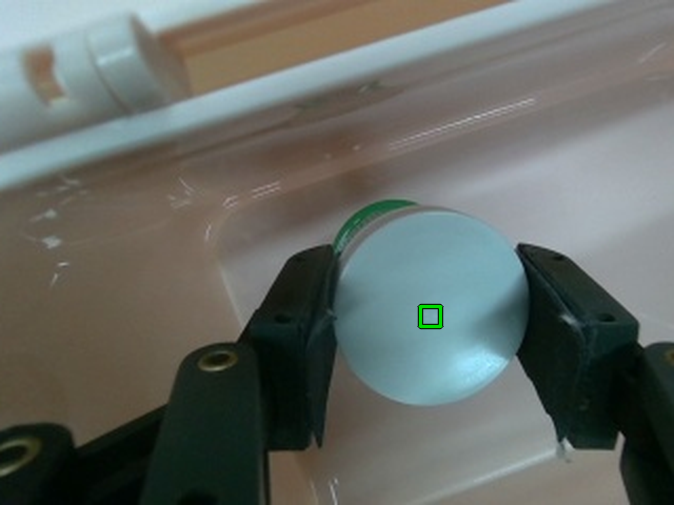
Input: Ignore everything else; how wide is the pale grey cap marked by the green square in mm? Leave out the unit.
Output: 38
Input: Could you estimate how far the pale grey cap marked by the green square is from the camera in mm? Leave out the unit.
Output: 90
